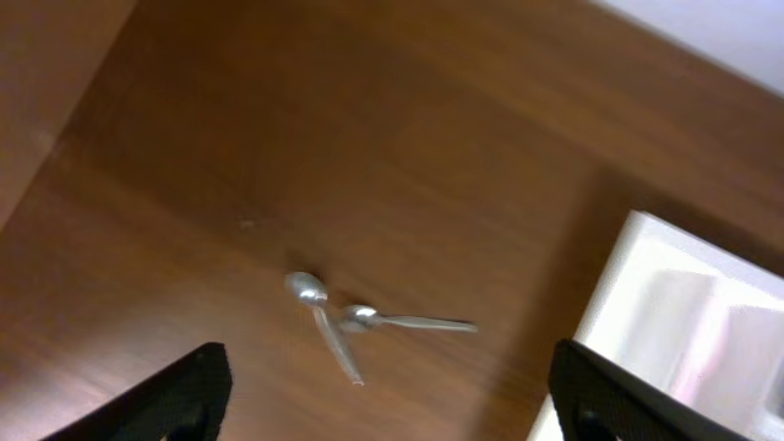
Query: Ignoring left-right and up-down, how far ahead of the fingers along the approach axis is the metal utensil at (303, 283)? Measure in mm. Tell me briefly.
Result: 267mm in the pointing direction.
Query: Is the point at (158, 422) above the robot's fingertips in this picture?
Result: No.
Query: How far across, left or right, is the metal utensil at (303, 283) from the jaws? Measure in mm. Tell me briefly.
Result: Maybe 93mm to the left.
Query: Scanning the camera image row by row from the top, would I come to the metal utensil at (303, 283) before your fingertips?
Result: Yes.
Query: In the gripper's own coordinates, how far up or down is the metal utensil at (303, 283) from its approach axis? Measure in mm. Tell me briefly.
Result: Go 164mm down.
